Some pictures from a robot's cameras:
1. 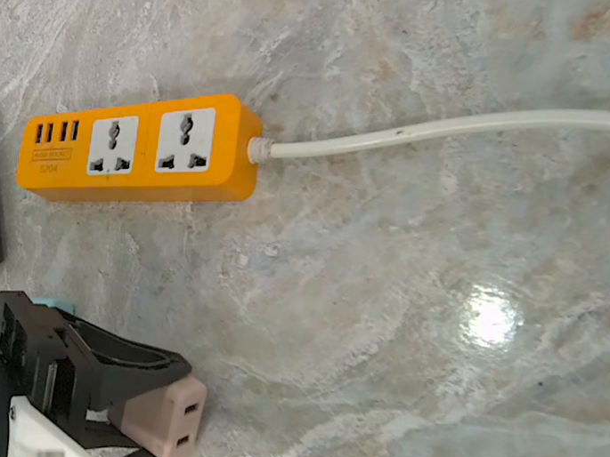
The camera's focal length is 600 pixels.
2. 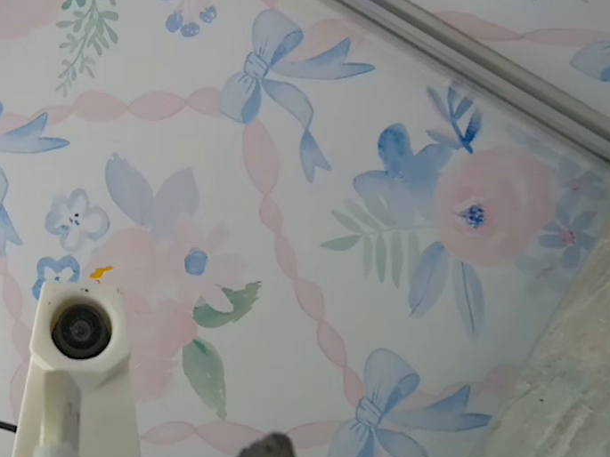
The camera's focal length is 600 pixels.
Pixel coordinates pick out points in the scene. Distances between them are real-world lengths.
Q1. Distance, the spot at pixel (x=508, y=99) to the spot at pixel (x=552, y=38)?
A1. Estimated: 8.1 centimeters.

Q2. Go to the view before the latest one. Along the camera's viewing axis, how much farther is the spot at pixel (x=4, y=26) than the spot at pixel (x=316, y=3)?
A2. 8.3 centimeters farther.

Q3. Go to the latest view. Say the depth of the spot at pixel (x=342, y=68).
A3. It's roughly 81.8 centimeters from the lens.

